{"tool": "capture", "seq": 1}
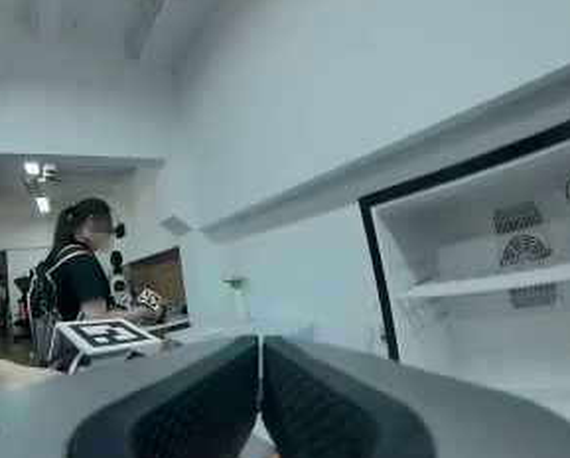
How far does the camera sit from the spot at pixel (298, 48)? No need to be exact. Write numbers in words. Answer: One hundred thirty-seven centimetres.
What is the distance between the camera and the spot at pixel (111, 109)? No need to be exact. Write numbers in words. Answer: Two hundred nineteen centimetres.
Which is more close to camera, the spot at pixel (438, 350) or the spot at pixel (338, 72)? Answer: The spot at pixel (438, 350).
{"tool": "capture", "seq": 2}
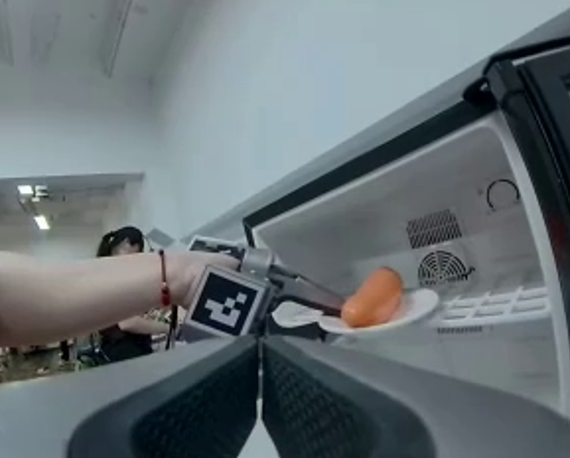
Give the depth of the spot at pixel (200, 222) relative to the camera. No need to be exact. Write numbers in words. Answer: Two hundred five centimetres.
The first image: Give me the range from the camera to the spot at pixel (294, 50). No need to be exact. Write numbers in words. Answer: One hundred thirty-nine centimetres.
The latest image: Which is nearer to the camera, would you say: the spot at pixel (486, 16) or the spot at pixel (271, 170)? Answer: The spot at pixel (486, 16).
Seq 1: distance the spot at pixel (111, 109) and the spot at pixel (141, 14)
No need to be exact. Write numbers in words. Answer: Ninety centimetres.
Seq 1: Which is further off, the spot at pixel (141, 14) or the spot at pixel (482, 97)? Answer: The spot at pixel (141, 14).
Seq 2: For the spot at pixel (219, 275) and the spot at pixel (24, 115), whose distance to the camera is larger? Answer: The spot at pixel (24, 115).
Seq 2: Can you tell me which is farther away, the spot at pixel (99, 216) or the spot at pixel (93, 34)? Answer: The spot at pixel (99, 216).
